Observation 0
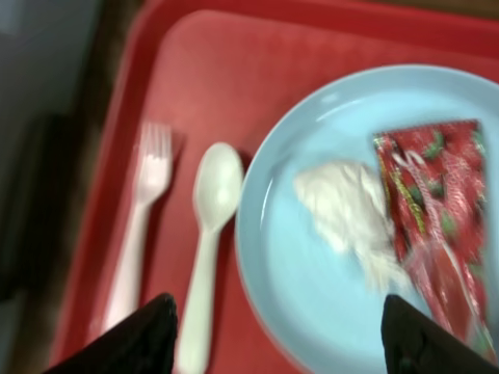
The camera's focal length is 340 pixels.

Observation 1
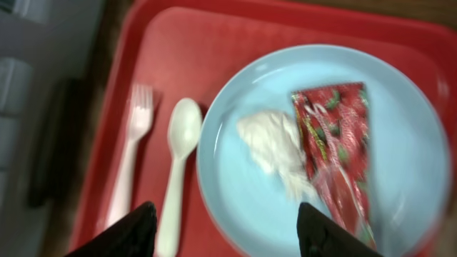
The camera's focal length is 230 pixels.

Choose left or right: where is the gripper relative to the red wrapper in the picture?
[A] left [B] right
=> [A]
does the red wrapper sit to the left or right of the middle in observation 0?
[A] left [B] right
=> [B]
